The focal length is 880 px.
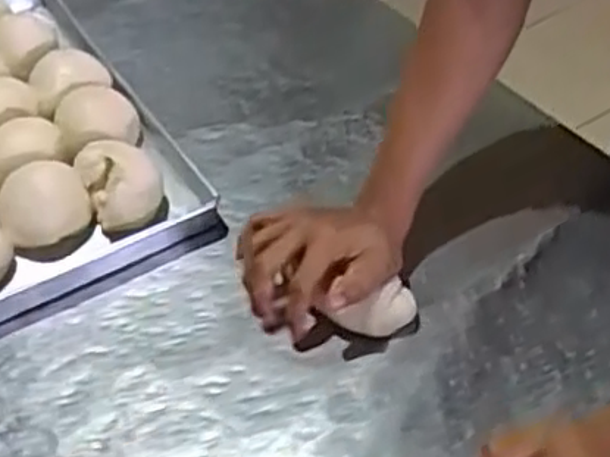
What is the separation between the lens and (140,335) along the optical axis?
27.72 inches

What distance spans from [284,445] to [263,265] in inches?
5.52

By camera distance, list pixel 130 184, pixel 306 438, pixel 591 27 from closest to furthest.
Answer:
pixel 306 438, pixel 130 184, pixel 591 27

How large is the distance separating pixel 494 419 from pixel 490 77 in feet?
0.94

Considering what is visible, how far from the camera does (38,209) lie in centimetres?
75.8

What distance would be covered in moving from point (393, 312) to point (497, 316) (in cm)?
8.7

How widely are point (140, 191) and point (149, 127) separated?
0.11 m

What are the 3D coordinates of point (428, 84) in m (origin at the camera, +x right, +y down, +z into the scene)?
(0.102, -0.119, 0.731)

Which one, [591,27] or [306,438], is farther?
[591,27]

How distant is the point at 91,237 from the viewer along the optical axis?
0.77 metres

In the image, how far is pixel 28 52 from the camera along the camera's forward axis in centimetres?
90.1

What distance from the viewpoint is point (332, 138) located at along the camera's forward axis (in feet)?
2.86

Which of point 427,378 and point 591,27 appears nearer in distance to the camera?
point 427,378

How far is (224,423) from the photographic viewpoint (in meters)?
0.64

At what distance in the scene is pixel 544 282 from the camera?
0.72 m

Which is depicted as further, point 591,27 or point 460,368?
point 591,27

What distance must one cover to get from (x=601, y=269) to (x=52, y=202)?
1.530ft

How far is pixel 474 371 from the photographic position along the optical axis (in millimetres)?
660

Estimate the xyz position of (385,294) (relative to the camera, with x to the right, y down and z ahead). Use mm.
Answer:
(62, 51, 676)

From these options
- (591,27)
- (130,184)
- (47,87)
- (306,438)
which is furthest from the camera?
(591,27)

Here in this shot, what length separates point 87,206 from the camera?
766 millimetres

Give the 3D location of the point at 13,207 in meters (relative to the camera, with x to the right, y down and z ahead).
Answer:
(-0.250, -0.018, 0.761)

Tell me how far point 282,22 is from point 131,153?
10.92 inches
